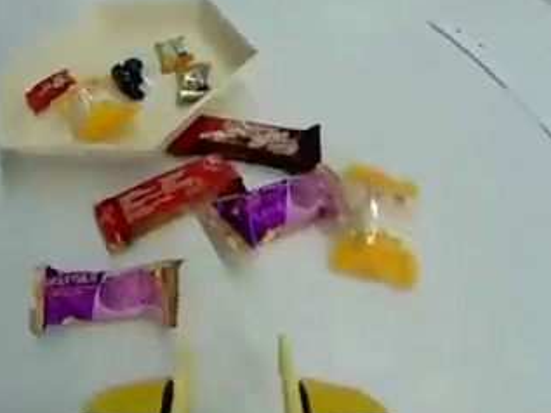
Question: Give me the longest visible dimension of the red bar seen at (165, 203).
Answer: 8.9 centimetres.

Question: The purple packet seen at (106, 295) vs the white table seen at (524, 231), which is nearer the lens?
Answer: The purple packet.

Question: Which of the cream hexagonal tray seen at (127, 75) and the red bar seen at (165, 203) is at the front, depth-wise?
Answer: The red bar.

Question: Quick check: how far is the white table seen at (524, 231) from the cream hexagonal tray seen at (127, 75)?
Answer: 32.6 centimetres.

